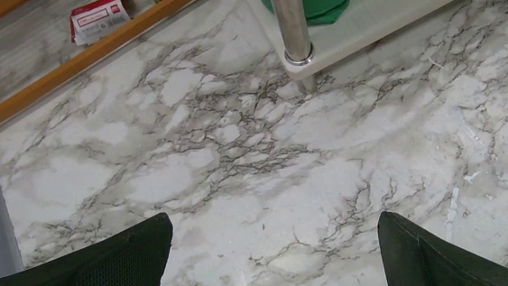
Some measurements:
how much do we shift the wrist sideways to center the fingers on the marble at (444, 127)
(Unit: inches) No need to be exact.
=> Right 7 inches.
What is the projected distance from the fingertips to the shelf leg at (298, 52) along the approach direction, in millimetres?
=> 222 millimetres.
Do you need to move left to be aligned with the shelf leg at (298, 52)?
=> No.
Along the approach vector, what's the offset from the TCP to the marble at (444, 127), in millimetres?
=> 197 millimetres.
